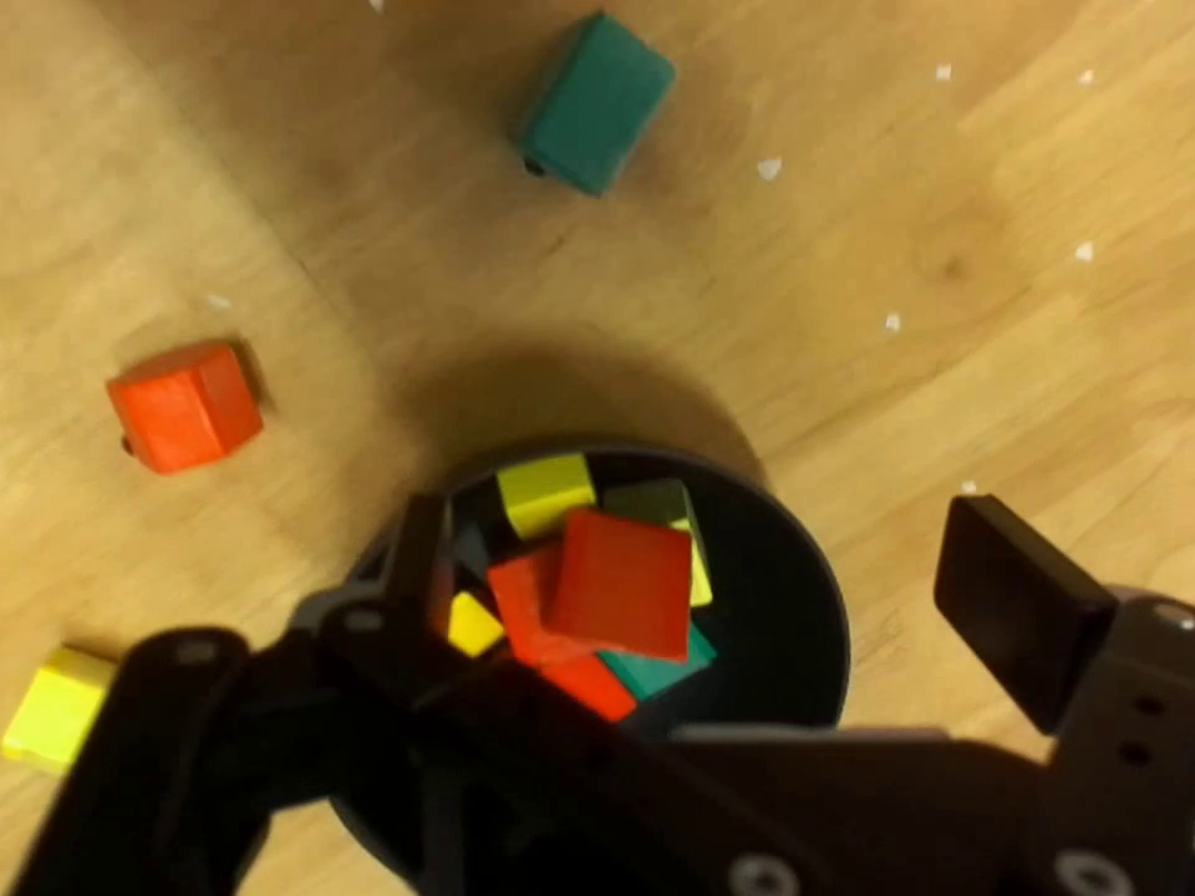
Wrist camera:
For my lab report, what is the width of the red block at pixel (618, 607) (centimeters)? Roughly is fine. Tell me briefly.
Answer: 4 cm wide.
Any idea how far the red block at pixel (618, 607) is from the green block at pixel (590, 113) (centimeters)? Roughly is fine. Tell me briefly.
Answer: About 14 cm.
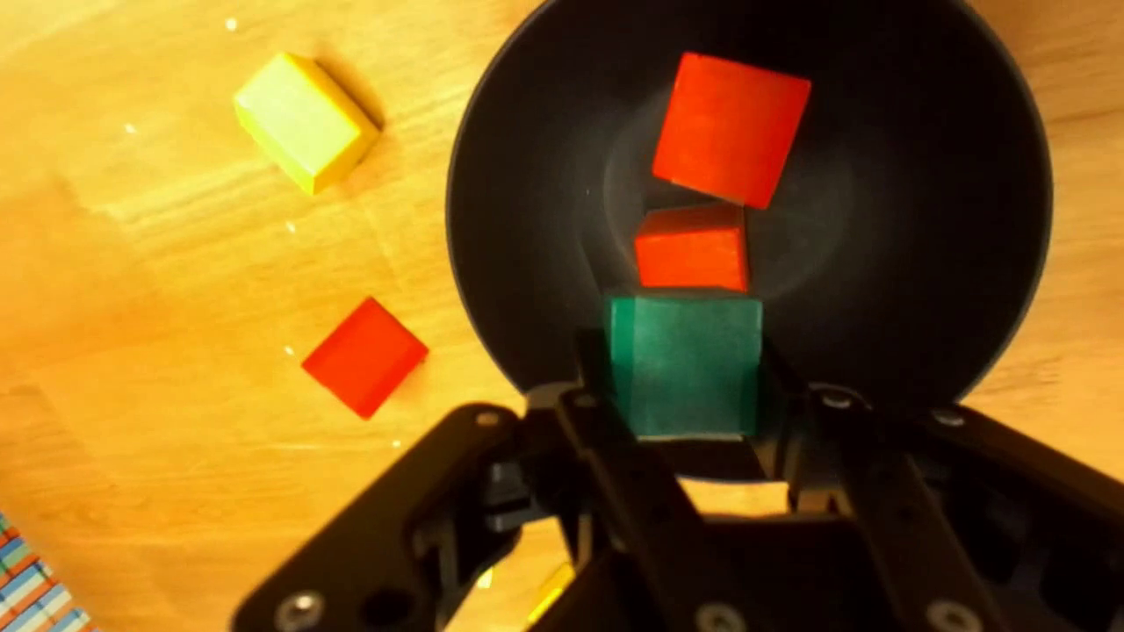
For my lab report, what is the width of the green block at pixel (685, 334) (centimeters)? Roughly is fine. Tell me briefly.
Answer: 3 cm wide.
Any idea how far the small yellow block at pixel (302, 119) is from the green block at pixel (685, 334) (centimeters)? Roughly is fine. Tell me briefly.
Answer: About 18 cm.
